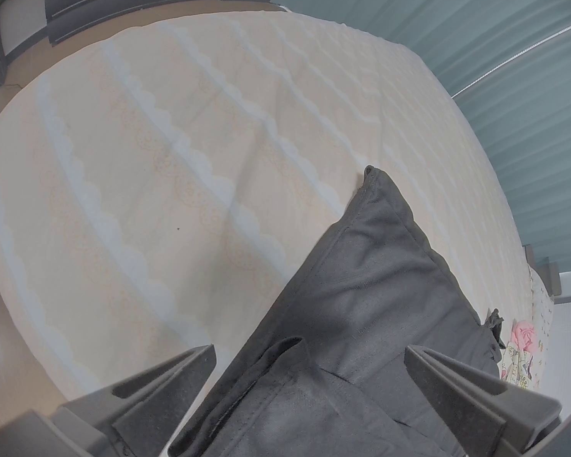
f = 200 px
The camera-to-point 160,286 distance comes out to 11 cm.
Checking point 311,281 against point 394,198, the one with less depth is point 311,281.
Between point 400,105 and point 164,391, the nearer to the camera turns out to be point 164,391.
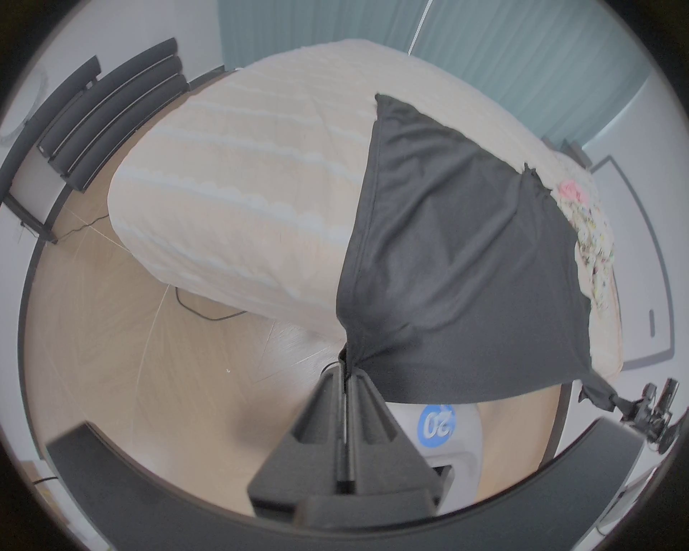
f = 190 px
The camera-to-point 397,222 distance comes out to 17 cm.
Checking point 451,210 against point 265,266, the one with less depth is point 265,266.
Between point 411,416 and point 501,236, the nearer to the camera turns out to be point 501,236.
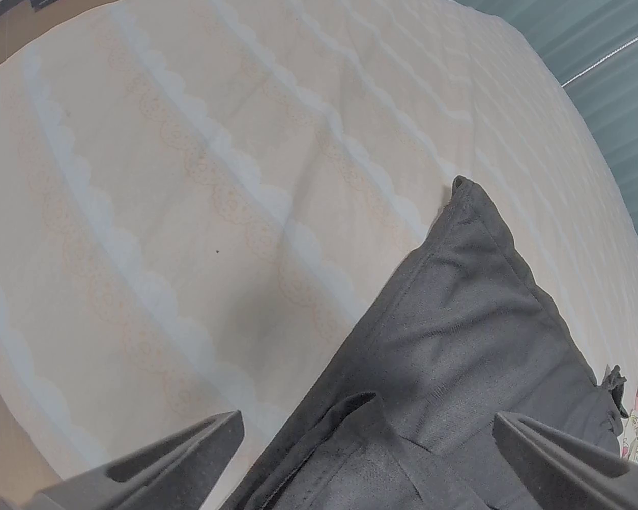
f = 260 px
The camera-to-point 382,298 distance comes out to 15 cm.
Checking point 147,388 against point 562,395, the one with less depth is point 147,388.
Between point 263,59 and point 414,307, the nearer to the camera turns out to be point 414,307.
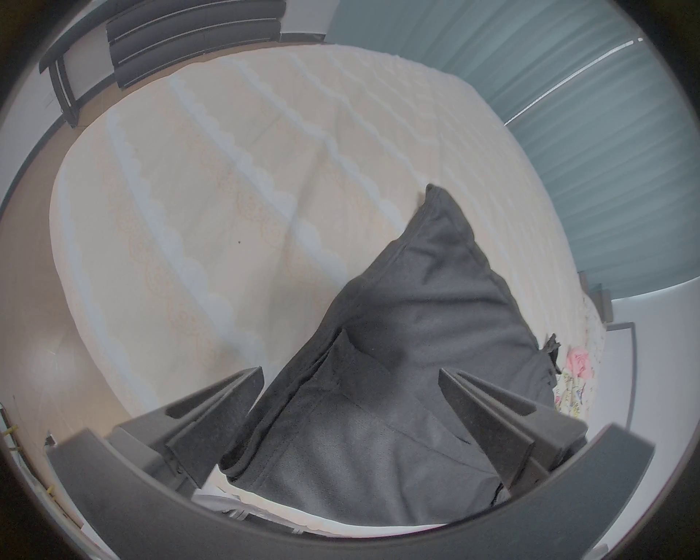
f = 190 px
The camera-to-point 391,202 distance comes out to 17 cm.
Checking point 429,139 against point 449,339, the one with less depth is point 449,339.
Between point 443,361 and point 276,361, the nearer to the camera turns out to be point 276,361.
